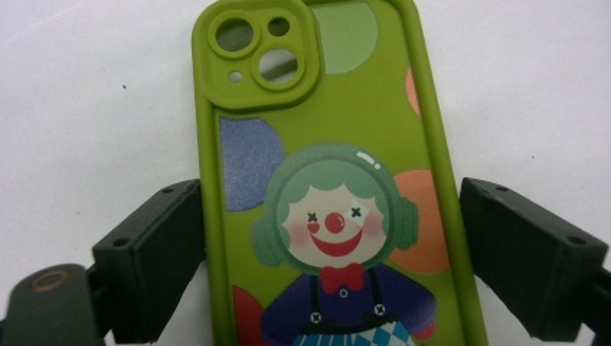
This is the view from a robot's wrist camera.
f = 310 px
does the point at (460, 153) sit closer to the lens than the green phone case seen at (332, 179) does nope
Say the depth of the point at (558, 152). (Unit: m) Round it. 0.11 meters
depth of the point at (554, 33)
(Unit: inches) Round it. 5 inches
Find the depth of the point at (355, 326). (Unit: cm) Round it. 8 centimeters
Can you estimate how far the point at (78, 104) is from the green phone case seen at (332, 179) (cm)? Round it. 10 centimeters
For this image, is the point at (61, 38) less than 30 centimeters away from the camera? yep
